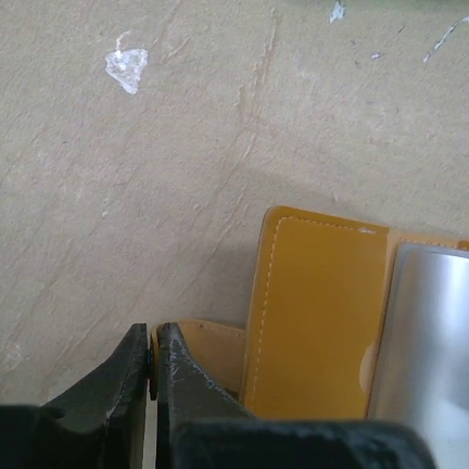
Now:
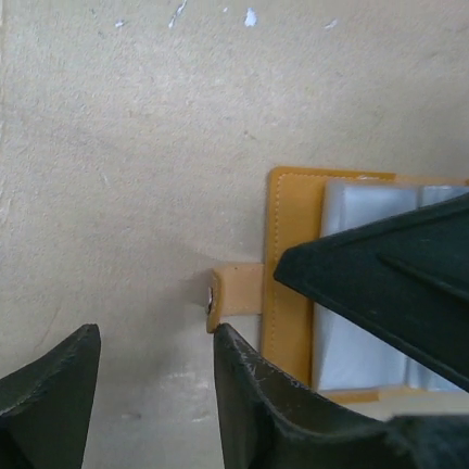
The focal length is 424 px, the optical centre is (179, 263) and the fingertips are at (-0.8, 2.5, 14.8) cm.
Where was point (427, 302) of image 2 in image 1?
out of view
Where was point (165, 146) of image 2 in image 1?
[398, 175]
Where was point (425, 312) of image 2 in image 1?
out of view
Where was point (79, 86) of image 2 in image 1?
[328, 109]
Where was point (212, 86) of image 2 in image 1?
[456, 122]
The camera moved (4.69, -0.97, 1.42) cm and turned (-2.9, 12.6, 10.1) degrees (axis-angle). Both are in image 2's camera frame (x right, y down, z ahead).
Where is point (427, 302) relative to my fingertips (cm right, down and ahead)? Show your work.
Match in image 1: out of view, so can't triangulate
Depth by eye: about 13.1 cm
Right of the camera = (x - centre x) * depth / focal length = (427 - 179) * 13.1 / 424 = 7.7 cm
Down from the camera = (y - centre y) * depth / focal length = (302 - 263) * 13.1 / 424 = 1.2 cm
Offset = (right, down, depth) - fingertips = (7.7, 1.2, 13.1) - (-0.8, 2.5, 14.8) = (8.5, -1.3, -1.7) cm
Between the fingers? no
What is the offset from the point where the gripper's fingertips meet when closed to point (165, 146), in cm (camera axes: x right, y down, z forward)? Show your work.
Match in image 1: (398, 175)
Lens distortion: small
With the camera's turn undone = (398, 175) rotated by (2.9, -12.6, -10.1) degrees = (274, 133)
Parallax in x = 274 - 165 = 109 px
Pixels from centre = 274 - 179 = 95 px
Depth = (focal length * move right - pixels from centre * move ahead) / parallax = (424 * 4.69 - 95 * 1.42) / 109 = (1988.56 - 134.9) / 109 = 1853.66 / 109 = 17.0 cm
Right of the camera = (x - centre x) * depth / focal length = (165 - 179) * 17.0 / 424 = -0.6 cm
Down from the camera = (y - centre y) * depth / focal length = (146 - 263) * 17.0 / 424 = -4.7 cm
Offset = (right, down, depth) - fingertips = (-0.6, -4.7, 17.0) - (-0.8, 2.5, 14.8) = (0.2, -7.2, 2.2) cm
Between the fingers? no
